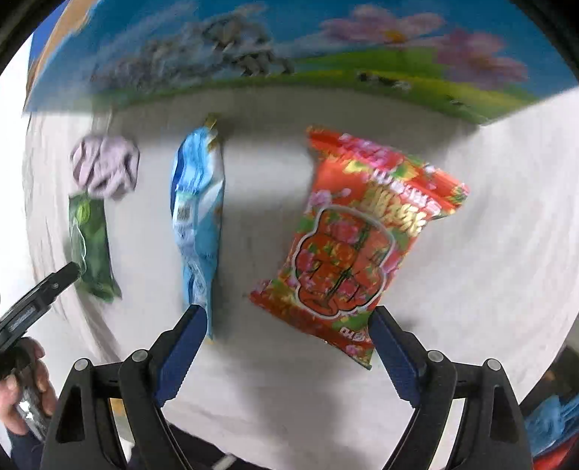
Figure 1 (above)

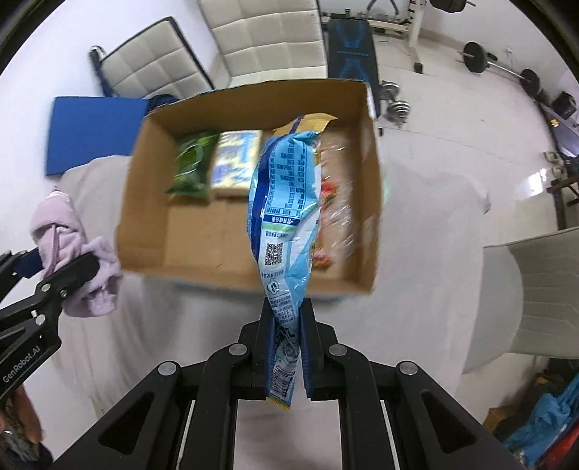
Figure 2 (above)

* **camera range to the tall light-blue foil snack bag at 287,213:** 93 mm
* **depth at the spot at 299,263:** 98 mm
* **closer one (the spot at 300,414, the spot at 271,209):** the spot at 271,209
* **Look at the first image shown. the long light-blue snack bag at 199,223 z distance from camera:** 157 mm
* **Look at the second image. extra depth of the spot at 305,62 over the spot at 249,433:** 415 mm
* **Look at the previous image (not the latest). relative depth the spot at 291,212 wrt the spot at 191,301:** -25 mm
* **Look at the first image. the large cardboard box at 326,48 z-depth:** 75 mm
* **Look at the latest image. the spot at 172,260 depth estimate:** 348 mm
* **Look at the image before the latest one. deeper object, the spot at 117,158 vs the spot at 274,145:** the spot at 117,158
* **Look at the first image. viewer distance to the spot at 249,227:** 163 mm
